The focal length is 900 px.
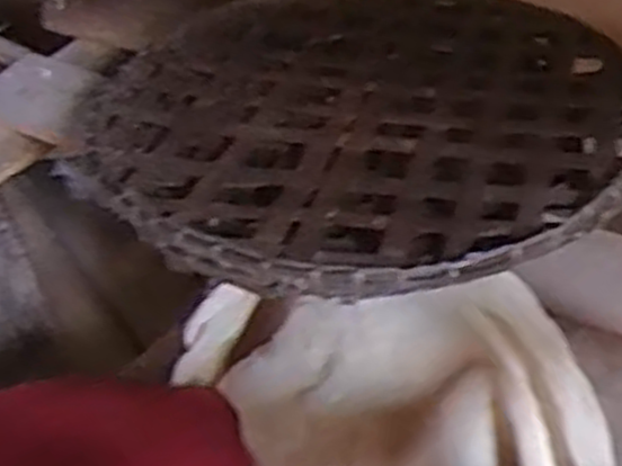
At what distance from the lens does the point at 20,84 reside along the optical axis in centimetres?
90.2

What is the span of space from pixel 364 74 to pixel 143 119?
174 millimetres

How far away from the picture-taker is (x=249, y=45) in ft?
2.57

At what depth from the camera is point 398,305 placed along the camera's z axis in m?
0.55

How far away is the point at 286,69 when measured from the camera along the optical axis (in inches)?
29.02

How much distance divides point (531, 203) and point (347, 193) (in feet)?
0.40

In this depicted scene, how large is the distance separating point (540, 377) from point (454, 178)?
143mm

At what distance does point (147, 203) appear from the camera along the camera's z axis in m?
0.59

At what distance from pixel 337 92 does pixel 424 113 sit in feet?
0.23

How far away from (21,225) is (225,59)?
2.414ft

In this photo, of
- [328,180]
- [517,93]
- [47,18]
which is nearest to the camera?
[328,180]

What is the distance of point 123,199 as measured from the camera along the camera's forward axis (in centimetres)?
58.4

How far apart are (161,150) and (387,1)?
0.985ft

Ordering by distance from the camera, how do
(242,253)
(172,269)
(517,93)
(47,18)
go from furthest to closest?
(172,269) → (47,18) → (517,93) → (242,253)

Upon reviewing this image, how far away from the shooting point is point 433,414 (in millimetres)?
559

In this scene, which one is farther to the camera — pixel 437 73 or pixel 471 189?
pixel 437 73

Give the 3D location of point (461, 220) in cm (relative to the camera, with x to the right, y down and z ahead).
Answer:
(9.4, -0.8, 55.7)

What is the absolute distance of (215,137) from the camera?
681mm

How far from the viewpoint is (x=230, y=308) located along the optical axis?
68.0cm

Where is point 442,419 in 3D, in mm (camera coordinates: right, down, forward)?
(83, 118, 566)

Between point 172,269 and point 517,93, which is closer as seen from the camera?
point 517,93

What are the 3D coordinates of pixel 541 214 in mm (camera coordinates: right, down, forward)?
(145, -12, 553)
